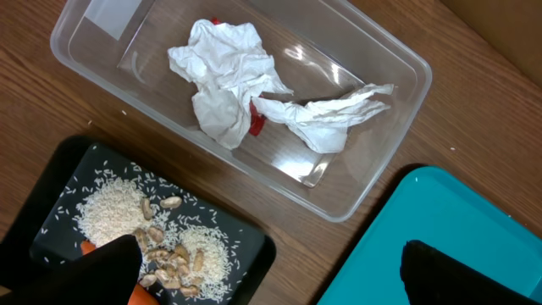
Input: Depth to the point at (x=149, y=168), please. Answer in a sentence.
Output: The z-distance from the camera to the point at (x=149, y=168) is 34.1 cm.
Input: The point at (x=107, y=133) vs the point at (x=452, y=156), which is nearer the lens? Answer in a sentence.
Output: Looking at the point at (x=107, y=133) and the point at (x=452, y=156), what sits nearer the lens is the point at (x=107, y=133).
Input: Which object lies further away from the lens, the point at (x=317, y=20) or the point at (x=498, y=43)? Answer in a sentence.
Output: In terms of distance to the camera, between the point at (x=317, y=20) and the point at (x=498, y=43) the larger belongs to the point at (x=498, y=43).
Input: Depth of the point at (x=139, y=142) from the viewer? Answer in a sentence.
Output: As far as I can tell, the point at (x=139, y=142) is 33.8 cm from the camera.
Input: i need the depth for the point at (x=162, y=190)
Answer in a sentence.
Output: From the viewpoint of this photo, the point at (x=162, y=190) is 33.9 cm away.
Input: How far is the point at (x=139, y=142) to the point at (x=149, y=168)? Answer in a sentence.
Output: Measured point to point, the point at (x=139, y=142) and the point at (x=149, y=168) are 3.4 cm apart.
